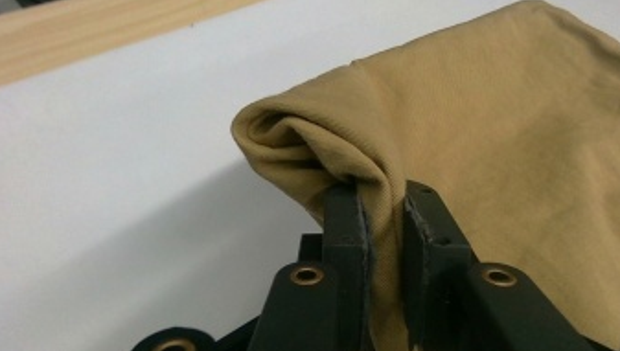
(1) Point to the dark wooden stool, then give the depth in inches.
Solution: Not found
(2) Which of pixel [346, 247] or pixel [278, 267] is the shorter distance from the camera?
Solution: Pixel [346, 247]
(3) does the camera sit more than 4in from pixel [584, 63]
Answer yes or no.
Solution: Yes
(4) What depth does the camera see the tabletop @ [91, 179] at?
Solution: 7.9in
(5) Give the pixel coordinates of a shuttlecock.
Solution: Not in view
